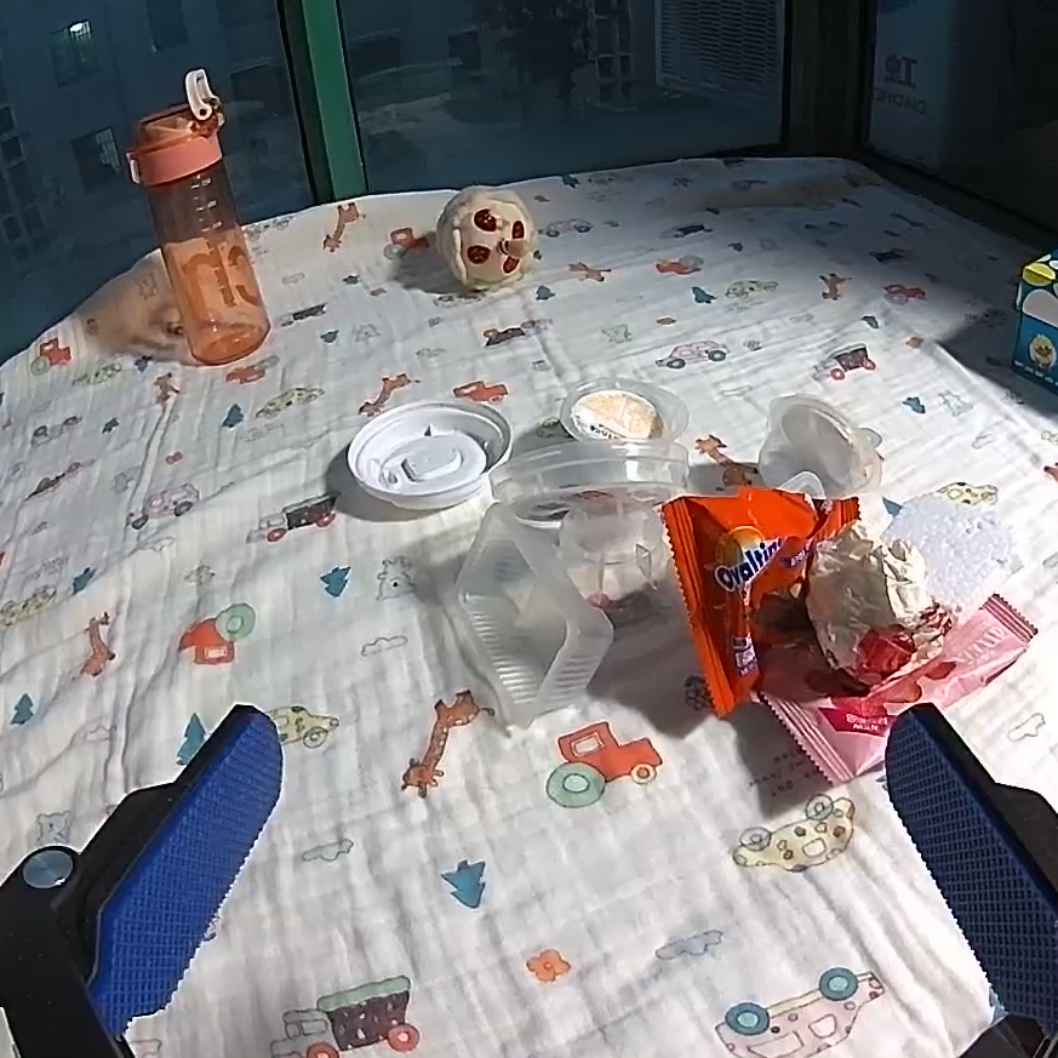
Checking: how far is the small round toy @ <487, 233> from my camera right now in meters? Roughly is fine. 0.58 metres
Is the small round toy @ <487, 233>'s width bigger than 0.05 metres? yes
Compare the depth of the pink packet @ <844, 730> and the cartoon-print cloth @ <514, 988>; which is closer to the camera? the cartoon-print cloth
